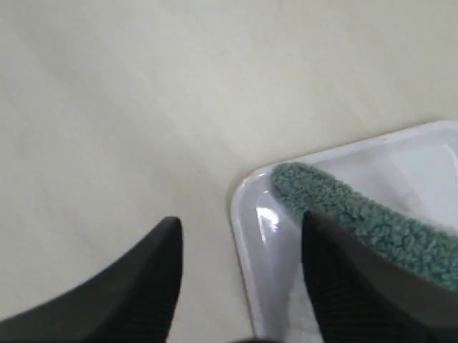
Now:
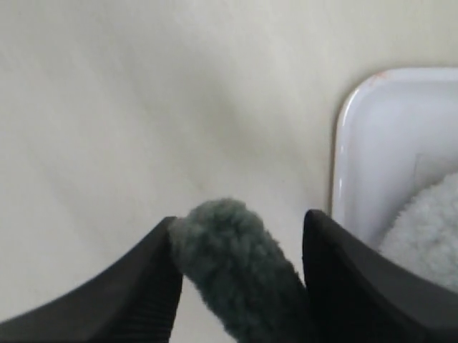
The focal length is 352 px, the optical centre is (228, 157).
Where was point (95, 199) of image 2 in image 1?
hidden
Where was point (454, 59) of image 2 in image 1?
[300, 147]
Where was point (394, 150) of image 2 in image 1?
[283, 223]
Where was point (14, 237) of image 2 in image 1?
out of view
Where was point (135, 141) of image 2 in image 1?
[83, 273]
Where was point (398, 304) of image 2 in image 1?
on the gripper
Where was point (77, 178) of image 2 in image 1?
hidden
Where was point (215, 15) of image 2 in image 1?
[121, 165]
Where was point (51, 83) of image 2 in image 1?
[12, 247]
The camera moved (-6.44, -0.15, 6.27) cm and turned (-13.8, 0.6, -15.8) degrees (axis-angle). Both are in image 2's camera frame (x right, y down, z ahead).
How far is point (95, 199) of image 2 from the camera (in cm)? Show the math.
In image 1: hidden, so can't triangulate
Estimated depth ≈ 21.0 cm
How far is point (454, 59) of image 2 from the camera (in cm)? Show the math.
In image 1: (300, 147)
Lens distortion: small
With the camera's turn undone = (300, 147) rotated by (13.8, -0.6, 15.8) degrees = (310, 82)
Parallax in x = 310 - 454 = -144 px
Pixels from centre = 310 - 228 = 82 px
Depth = (focal length · move right - pixels from centre · move ahead) / parallax = (352 · (-6.44) - 82 · 6.27) / (-144) = (-2266.88 - 514.14) / (-144) = -2781.02 / (-144) = 19.3 cm
